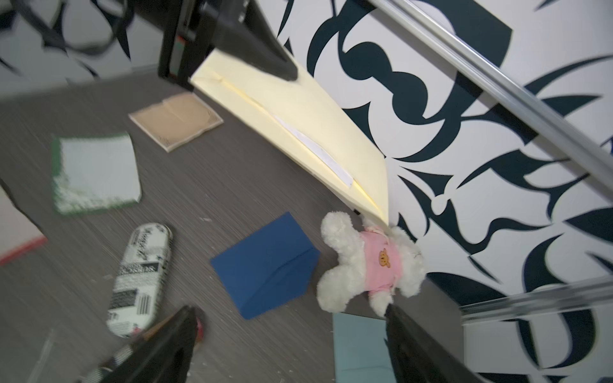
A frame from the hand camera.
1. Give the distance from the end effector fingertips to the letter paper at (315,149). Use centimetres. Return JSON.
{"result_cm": 12.0}
